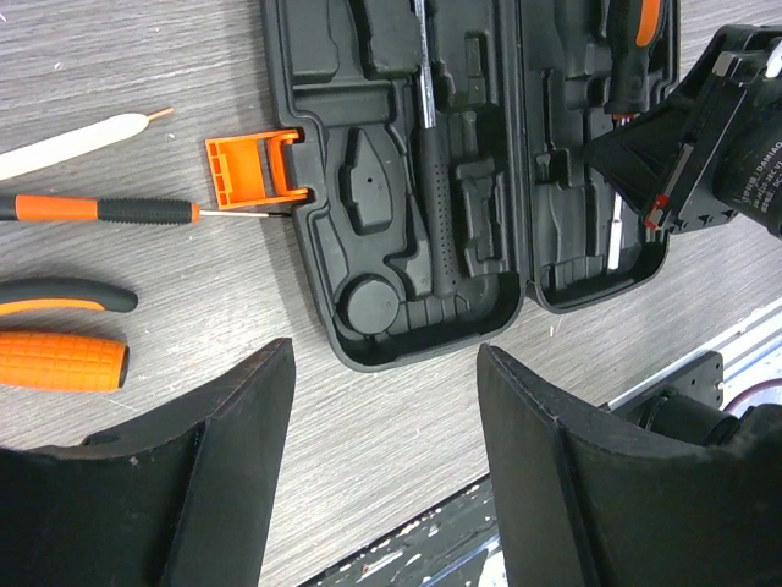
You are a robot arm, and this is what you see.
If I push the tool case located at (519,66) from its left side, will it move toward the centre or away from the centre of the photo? away from the centre
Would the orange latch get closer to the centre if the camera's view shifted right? no
